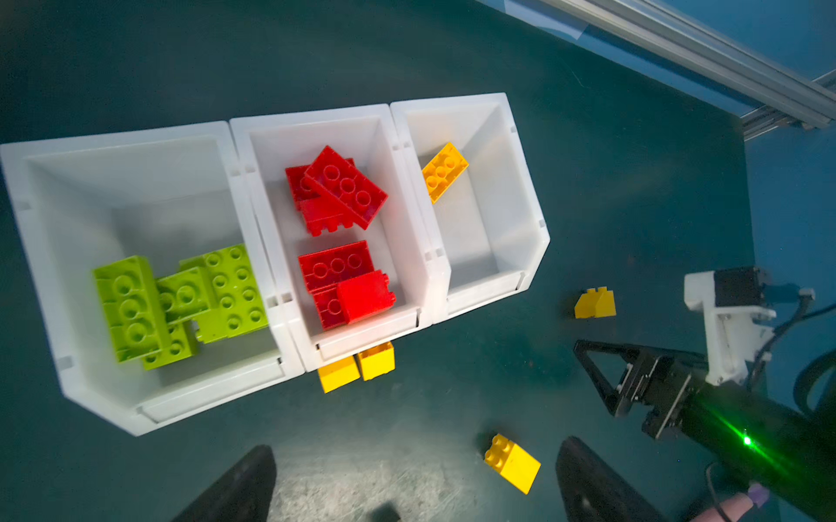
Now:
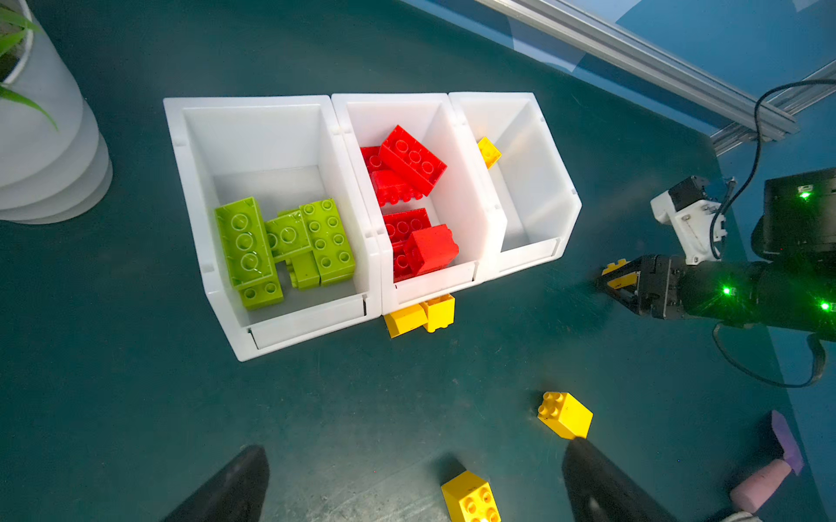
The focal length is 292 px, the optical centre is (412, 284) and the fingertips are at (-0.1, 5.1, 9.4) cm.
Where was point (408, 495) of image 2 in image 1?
out of view
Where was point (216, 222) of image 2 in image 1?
[95, 287]
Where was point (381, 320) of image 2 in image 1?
[309, 375]
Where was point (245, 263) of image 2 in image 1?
[132, 334]
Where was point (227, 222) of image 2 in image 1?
[109, 285]
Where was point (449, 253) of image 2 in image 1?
[382, 307]
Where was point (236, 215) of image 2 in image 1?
[119, 278]
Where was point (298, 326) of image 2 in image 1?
[203, 396]
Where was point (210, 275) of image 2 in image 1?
[68, 372]
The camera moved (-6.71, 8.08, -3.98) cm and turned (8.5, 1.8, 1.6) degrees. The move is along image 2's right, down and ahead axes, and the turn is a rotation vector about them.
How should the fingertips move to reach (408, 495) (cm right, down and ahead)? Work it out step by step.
Match in image 1: out of view, so can't triangulate
Depth by eye ≈ 26.8 cm
Right of the camera ≈ -0.3 cm
Down from the camera ≈ 17.9 cm
From the fingertips = (right, down, depth) − fingertips = (-0.3, 17.9, 26.8) − (-0.1, 5.1, 9.4) = (-0.2, 12.8, 17.4) cm
If I closed now, would that point be between the fingertips? no
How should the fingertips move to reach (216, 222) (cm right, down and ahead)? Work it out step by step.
Match in image 1: (95, 287)
Lens distortion: small
Without the rotation = (95, 287) rotated by (-8.5, -1.8, -1.6) degrees = (70, 341)
Disparity in x = 70 − 216 = -146 px
Pixels from centre = 70 − 412 = -342 px
Depth = (focal length × move right − pixels from centre × move ahead) / disparity = (292 × (-6.71) − (-342) × (-3.98)) / (-146) = (-1959.32 − 1361.16) / (-146) = -3320.48 / (-146) = 22.7 cm
Right of the camera ≈ -15.2 cm
Down from the camera ≈ -4.6 cm
From the fingertips = (right, down, depth) − fingertips = (-15.2, -4.6, 22.7) − (-0.1, 5.1, 9.4) = (-15.1, -9.7, 13.3) cm
If I closed now, would that point be between the fingertips? no
